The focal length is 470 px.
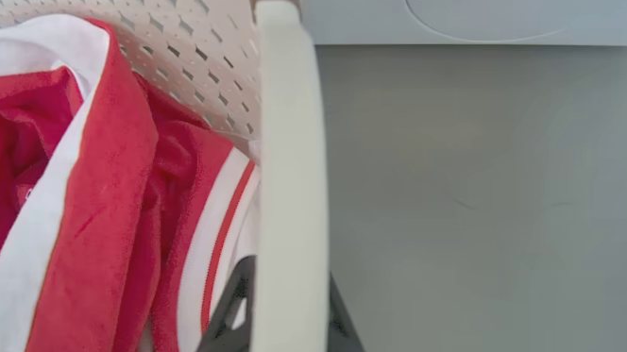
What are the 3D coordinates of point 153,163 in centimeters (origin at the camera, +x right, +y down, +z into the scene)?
(-5.9, -0.4, 16.7)

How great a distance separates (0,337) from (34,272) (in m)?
0.024

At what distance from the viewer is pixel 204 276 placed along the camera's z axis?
0.162 m

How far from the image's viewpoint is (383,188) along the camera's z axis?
244 millimetres

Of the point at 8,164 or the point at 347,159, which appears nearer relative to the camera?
the point at 8,164

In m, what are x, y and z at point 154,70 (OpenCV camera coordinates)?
(-0.062, -0.041, 0.176)

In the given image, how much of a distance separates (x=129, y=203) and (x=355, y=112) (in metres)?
0.141

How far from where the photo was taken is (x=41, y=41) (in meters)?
0.159

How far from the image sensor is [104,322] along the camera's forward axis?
147 mm

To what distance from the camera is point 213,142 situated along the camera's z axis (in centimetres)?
17.7

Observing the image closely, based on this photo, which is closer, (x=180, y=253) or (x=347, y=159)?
(x=180, y=253)

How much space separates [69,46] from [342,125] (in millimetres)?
143

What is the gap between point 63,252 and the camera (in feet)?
0.463

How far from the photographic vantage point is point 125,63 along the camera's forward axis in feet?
0.526

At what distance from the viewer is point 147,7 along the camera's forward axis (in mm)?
153

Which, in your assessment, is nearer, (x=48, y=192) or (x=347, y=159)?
(x=48, y=192)

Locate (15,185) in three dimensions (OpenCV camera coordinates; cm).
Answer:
(-12.0, 0.4, 17.6)

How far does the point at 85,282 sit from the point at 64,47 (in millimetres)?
83

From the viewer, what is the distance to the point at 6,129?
169 millimetres

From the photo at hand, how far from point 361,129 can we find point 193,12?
12.6 cm

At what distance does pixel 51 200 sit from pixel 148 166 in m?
0.034
